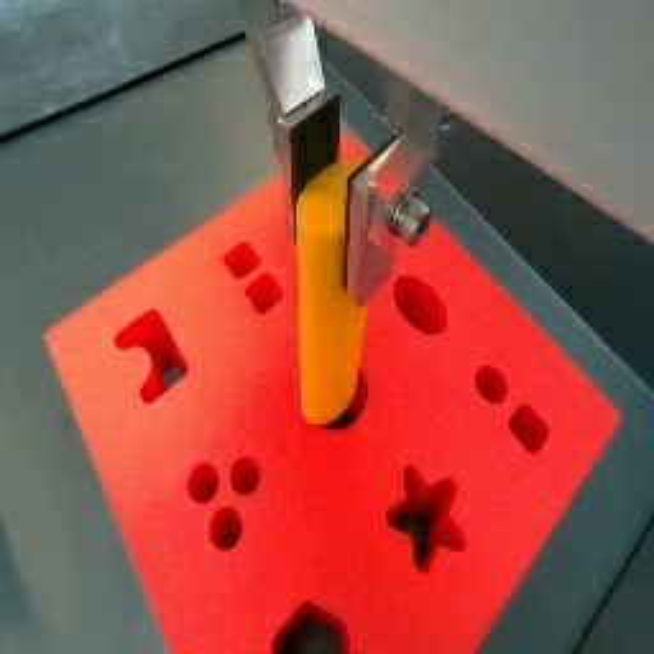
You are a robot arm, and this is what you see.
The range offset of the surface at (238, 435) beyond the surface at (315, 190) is 2.6 inches.
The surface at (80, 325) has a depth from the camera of 8.9 inches.
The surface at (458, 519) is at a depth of 7.5 inches.
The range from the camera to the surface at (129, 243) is 12.5 inches.
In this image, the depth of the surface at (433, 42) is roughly 2.6 inches.
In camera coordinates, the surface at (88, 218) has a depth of 12.9 inches.
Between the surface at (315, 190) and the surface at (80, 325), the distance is 6.5 inches.
